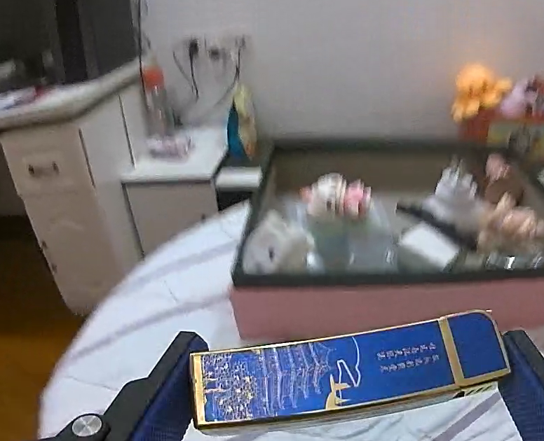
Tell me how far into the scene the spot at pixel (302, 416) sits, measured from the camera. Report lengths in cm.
Estimated at 9.0 centimetres.

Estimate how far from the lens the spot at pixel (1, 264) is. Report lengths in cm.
The spot at pixel (1, 264) sits about 167.1 centimetres away.

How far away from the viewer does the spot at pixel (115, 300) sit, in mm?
Looks like 345 millimetres.

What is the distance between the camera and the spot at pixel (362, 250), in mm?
310 millimetres from the camera.

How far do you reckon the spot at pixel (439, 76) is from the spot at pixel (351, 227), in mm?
Best guess: 1161 millimetres.

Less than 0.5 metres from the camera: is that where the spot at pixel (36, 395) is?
no

